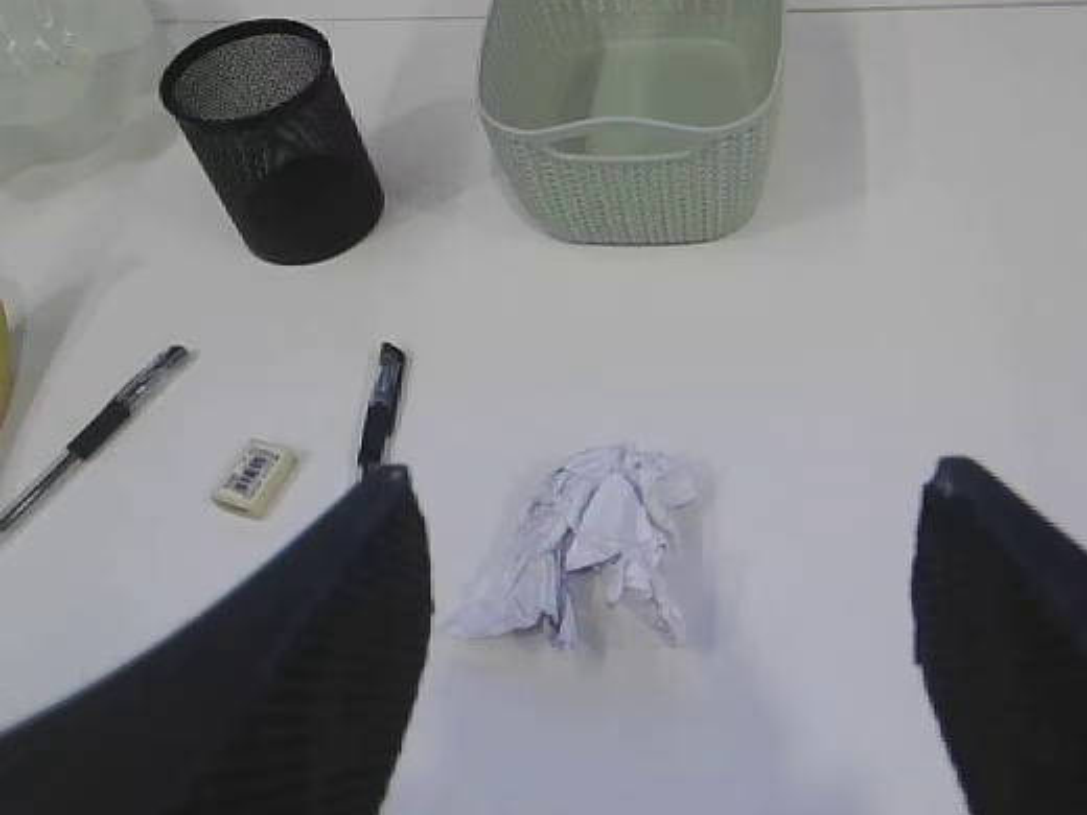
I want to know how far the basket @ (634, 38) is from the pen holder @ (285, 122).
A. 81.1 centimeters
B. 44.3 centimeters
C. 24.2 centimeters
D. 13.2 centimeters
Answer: C
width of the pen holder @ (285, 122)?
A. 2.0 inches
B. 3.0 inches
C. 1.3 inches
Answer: B
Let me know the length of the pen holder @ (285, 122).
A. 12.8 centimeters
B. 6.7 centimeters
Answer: A
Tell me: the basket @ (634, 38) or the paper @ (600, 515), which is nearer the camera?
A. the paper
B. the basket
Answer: A
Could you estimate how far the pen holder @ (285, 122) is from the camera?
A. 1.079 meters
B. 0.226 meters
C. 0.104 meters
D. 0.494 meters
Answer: D
